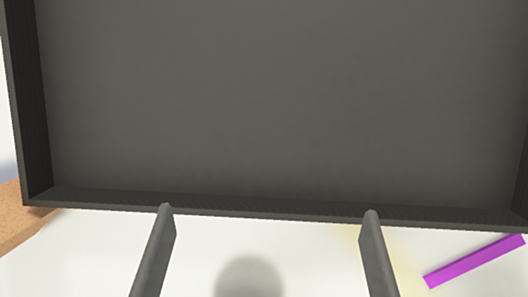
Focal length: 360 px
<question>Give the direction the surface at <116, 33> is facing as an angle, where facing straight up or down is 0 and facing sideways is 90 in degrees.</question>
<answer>0 degrees.</answer>
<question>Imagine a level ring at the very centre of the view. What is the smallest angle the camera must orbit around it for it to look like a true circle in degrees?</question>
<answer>14 degrees.</answer>
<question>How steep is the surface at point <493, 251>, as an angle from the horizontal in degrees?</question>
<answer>1 degree.</answer>
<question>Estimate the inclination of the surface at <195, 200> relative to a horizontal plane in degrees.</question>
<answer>90 degrees.</answer>
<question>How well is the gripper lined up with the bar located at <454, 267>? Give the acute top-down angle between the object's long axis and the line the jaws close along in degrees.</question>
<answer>34 degrees.</answer>
